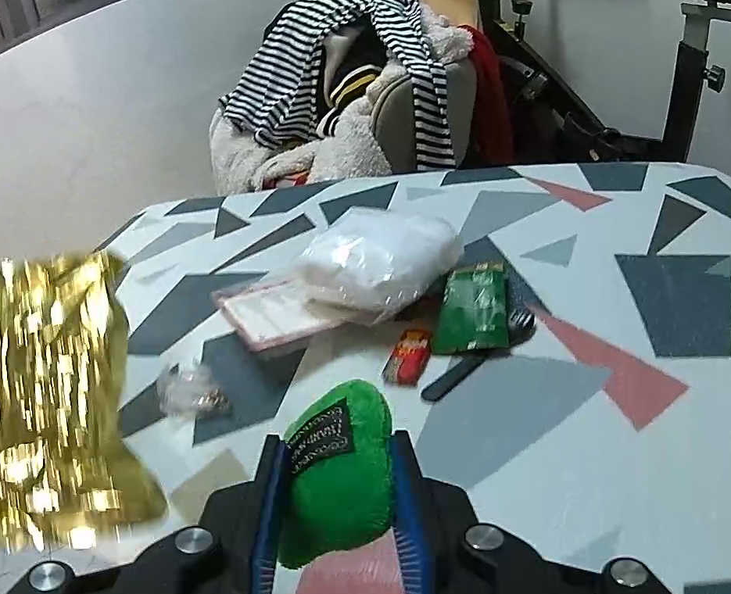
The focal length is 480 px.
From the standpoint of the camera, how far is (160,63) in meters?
1.078

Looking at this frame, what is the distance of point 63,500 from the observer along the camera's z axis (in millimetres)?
159

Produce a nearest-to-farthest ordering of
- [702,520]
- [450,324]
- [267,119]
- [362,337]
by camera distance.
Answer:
[702,520] → [450,324] → [362,337] → [267,119]

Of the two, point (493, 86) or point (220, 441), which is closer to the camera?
point (220, 441)

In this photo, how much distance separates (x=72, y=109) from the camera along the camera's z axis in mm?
998

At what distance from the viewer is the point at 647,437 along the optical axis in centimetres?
22.3

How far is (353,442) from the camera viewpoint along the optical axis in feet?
0.370

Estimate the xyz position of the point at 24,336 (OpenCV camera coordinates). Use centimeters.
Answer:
(-14.5, 1.4, 16.8)

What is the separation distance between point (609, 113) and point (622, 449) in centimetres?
129.3

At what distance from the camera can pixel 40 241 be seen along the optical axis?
1.076 m

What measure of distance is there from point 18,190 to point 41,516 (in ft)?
3.915

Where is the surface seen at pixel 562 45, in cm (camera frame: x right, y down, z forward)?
(60.5, -77.0, 123.5)

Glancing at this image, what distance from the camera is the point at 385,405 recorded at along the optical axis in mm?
127

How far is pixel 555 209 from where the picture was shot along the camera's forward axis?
1.583 feet

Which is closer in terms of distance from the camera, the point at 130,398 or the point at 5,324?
the point at 5,324

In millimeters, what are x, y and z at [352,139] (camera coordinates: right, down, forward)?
(-19, -272, 799)

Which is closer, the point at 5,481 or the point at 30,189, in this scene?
the point at 5,481

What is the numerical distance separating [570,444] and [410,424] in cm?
9.4

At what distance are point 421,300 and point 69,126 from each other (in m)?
1.115

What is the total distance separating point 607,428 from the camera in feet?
0.777

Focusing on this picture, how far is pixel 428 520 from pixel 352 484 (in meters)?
0.026

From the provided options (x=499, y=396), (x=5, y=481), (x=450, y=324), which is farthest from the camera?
(x=450, y=324)

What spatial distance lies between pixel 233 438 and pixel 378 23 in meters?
0.849
